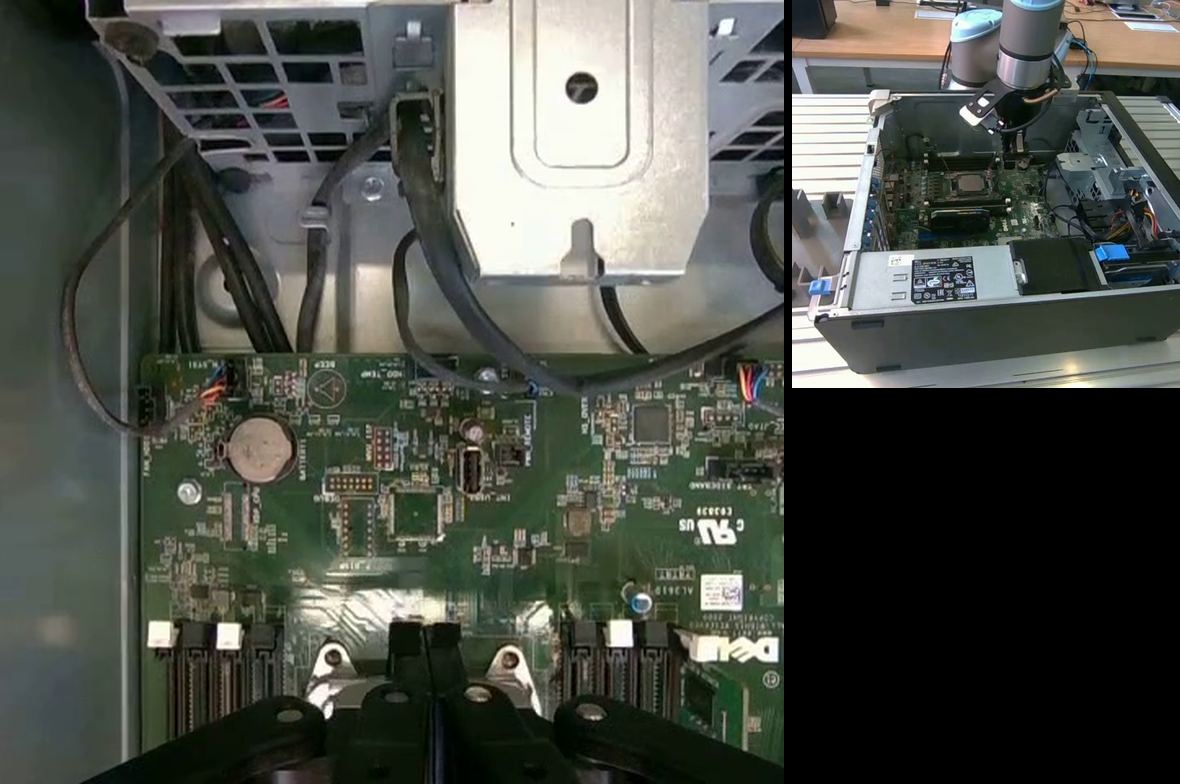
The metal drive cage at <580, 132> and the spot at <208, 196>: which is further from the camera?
spot at <208, 196>
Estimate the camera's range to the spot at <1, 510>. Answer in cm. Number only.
14.0
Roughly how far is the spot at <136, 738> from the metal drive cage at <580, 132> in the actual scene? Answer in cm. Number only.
21.5
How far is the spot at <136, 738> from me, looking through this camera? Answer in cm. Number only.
20.4
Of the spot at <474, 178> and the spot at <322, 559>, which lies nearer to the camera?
spot at <474, 178>
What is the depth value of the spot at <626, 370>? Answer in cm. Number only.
19.6
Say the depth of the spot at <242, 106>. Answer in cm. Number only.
17.2
